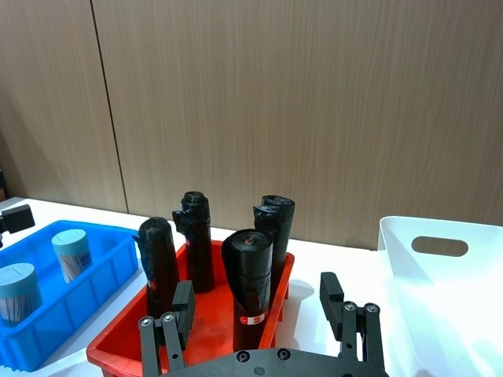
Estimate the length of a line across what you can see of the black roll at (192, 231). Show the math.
True size ≈ 16.2 cm
Opposite edges: (188, 191), (199, 292)
Size in pixels = sqrt((199 - 188)^2 + (292 - 191)^2) = 102 px
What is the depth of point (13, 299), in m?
0.404
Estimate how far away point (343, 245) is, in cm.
62.0
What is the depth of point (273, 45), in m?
0.529
